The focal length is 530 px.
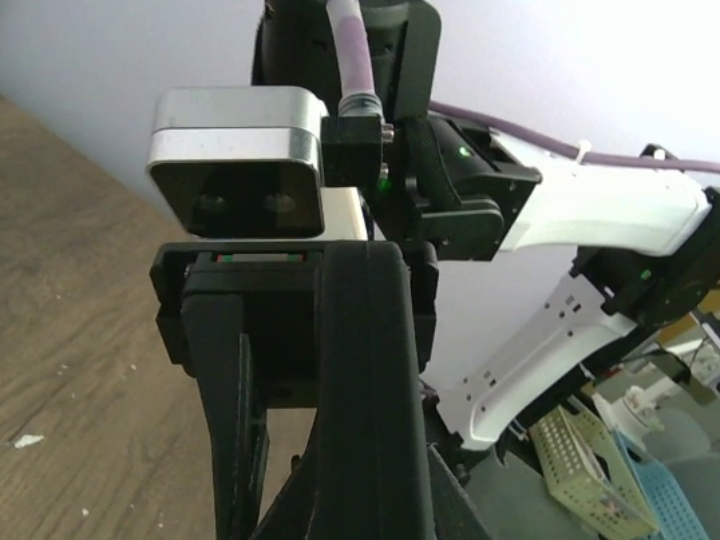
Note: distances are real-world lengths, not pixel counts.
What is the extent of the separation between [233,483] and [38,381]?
371mm

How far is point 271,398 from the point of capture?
20.5cm

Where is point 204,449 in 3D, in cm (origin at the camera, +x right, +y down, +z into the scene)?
(-14.7, 17.0, 49.0)

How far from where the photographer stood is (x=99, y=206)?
2.180 feet

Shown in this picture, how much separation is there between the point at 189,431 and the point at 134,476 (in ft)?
0.253

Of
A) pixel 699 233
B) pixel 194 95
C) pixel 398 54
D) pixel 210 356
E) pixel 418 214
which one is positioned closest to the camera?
pixel 194 95

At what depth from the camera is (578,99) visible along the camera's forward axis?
0.702 metres

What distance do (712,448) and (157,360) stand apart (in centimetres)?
370.3

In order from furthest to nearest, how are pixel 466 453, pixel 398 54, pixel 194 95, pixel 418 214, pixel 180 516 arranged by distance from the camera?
1. pixel 466 453
2. pixel 180 516
3. pixel 418 214
4. pixel 398 54
5. pixel 194 95

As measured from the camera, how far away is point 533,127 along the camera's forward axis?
0.722m

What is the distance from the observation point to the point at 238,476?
5.70 inches

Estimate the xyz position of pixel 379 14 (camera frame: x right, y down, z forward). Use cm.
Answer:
(0.7, -9.7, 20.1)

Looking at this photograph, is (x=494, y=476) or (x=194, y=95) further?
(x=494, y=476)

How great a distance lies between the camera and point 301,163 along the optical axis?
12.6 centimetres

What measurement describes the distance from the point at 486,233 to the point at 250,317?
0.139m

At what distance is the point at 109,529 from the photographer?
14.89 inches

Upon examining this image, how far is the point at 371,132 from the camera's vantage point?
13.8 centimetres

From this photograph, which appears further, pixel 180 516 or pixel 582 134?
pixel 582 134

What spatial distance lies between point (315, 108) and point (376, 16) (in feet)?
0.289

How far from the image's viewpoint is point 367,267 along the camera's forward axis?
0.239ft

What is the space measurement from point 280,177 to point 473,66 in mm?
641

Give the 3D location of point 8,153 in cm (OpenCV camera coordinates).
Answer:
(-41.5, -13.8, 62.3)

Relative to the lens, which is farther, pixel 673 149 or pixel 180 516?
pixel 673 149
